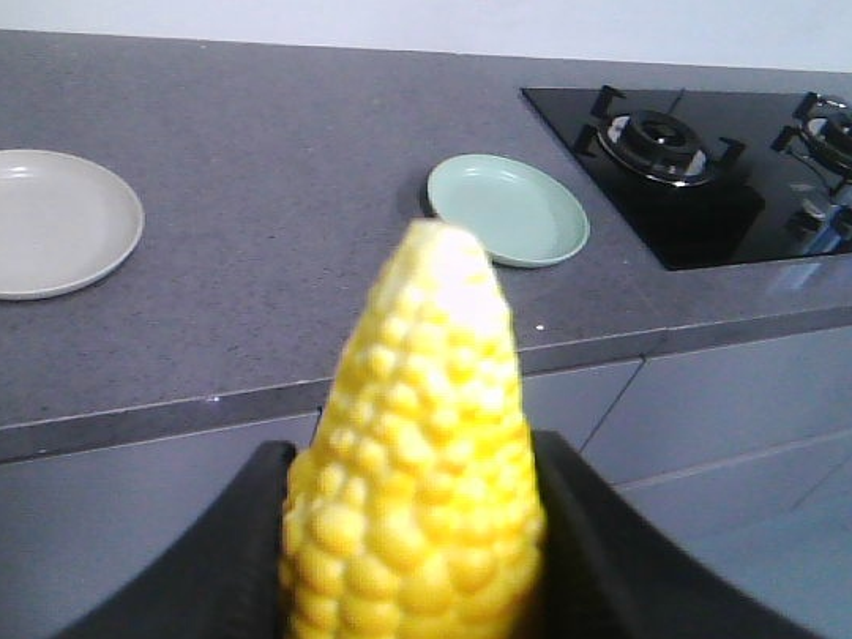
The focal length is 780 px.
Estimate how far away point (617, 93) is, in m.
1.141
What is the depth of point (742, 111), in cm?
135.2
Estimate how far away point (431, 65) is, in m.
1.192
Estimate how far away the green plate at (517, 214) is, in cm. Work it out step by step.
True size ≈ 19.1 cm
Opposite edges: (449, 159), (569, 256)
Size in the image = √((569 - 449)² + (256 - 159)²) = 154 px
Distance from the camera = focal length · true size / size in the image = 780 · 19.1 / 154 = 96.7 cm
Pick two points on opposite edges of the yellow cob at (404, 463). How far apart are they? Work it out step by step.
True size ≈ 3.2 cm
Opposite edges: (294, 463), (532, 463)
Size in the image = 532 - 294 = 238 px
